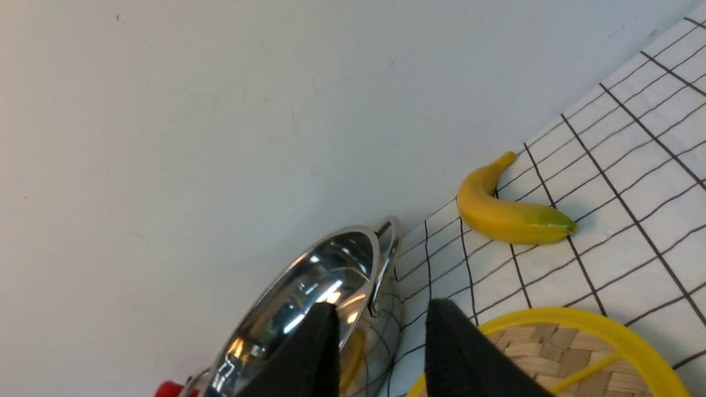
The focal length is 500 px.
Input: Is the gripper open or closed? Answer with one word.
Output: Open
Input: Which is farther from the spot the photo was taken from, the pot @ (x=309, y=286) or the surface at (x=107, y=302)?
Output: surface at (x=107, y=302)
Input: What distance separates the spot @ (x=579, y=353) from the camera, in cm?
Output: 29.6
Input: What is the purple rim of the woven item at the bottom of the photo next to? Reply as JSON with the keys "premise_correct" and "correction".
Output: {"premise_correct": false, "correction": "The rim of the woven item is yellow, not purple."}
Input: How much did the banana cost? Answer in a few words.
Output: Can't tell from the photo.
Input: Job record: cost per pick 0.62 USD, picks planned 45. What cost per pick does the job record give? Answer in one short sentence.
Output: The cost per pick is 0.62 USD.
